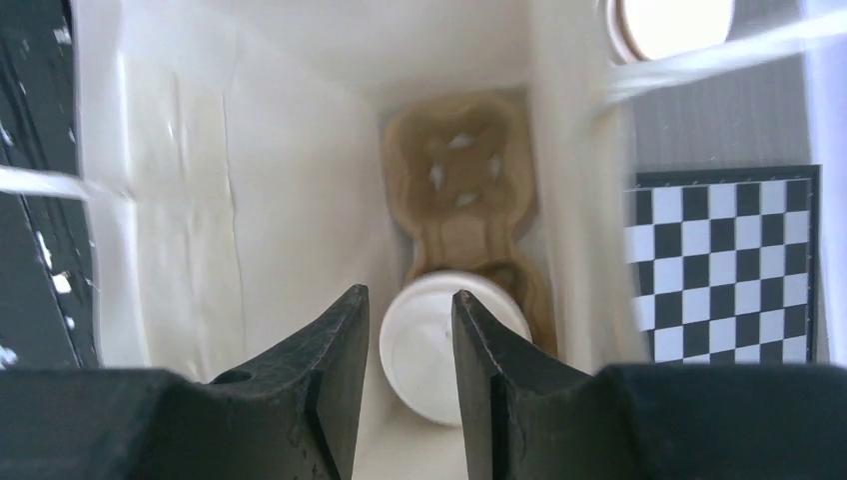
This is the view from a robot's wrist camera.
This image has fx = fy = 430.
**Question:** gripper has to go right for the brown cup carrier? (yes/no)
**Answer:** Yes

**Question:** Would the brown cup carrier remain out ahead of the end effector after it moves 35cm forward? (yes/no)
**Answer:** No

